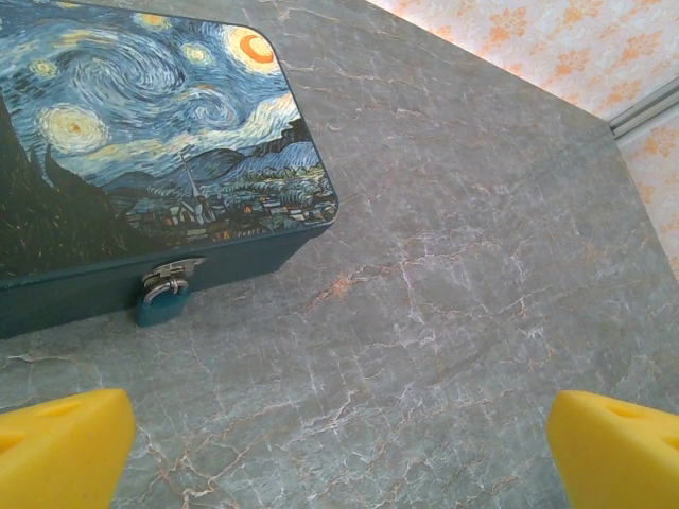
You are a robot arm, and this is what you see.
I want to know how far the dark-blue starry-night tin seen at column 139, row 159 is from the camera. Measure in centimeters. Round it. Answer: The camera is 17 cm from the dark-blue starry-night tin seen at column 139, row 159.
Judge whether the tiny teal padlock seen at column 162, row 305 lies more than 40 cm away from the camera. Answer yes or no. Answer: no
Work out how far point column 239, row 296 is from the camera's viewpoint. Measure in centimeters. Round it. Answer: It's 25 cm away.
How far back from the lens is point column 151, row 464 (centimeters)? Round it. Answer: 20 cm from the camera.
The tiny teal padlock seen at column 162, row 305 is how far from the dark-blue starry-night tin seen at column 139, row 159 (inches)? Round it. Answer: Around 3 in.
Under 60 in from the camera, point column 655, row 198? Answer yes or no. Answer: yes
